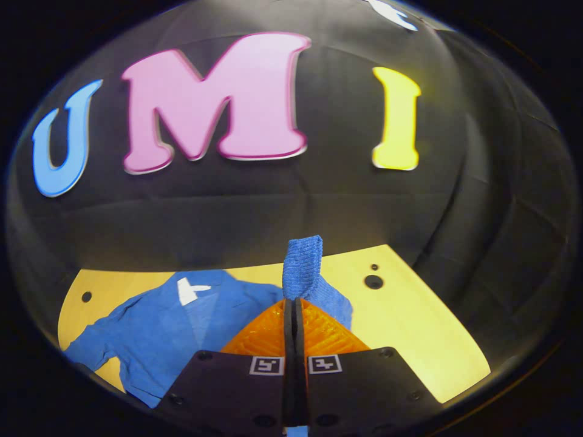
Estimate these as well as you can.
- Of the spot at (269,94) and the spot at (358,320), which has the smaller depth?
Options: the spot at (269,94) | the spot at (358,320)
- the spot at (269,94)
- please estimate depth for the spot at (304,347)
Options: 0.076 m | 0.041 m | 0.022 m
- 0.076 m
- I'm wondering how far the spot at (190,346) is from the yellow table near (422,340).
Options: 0.469 m | 0.277 m | 0.164 m
- 0.469 m
